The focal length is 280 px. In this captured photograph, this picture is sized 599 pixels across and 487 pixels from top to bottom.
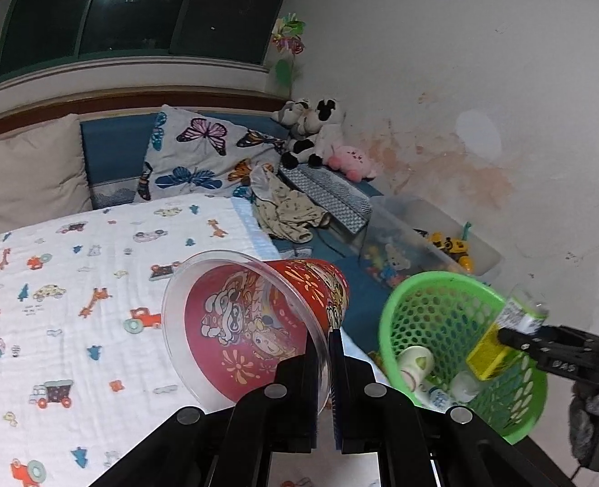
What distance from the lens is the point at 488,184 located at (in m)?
0.79

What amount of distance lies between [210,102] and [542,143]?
1484 millimetres

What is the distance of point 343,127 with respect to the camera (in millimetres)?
1287

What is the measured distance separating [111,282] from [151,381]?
0.14m

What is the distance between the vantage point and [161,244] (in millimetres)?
363

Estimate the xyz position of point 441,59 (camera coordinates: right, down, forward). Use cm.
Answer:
(53.3, -74.2, 81.9)

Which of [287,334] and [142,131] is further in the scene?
[142,131]

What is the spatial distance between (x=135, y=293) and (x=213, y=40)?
1.95 meters

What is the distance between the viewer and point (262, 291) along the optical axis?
0.15 m

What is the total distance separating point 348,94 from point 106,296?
4.389 ft

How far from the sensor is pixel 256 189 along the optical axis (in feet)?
3.52

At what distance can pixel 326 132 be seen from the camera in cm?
119.5

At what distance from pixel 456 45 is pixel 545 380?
1123 millimetres

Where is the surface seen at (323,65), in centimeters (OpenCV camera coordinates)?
(11.5, -100.0, 132.6)

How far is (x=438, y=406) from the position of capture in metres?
0.36

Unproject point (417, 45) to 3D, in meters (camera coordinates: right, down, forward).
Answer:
(0.469, -0.854, 0.882)

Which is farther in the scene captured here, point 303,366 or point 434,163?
point 434,163

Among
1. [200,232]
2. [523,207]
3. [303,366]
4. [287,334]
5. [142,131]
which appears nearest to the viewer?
[303,366]

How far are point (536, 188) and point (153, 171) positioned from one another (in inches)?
53.14

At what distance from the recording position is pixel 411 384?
0.37 meters

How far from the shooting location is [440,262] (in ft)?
2.27

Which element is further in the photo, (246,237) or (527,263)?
(527,263)

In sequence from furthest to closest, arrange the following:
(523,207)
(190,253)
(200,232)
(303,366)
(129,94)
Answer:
(129,94) → (523,207) → (200,232) → (190,253) → (303,366)
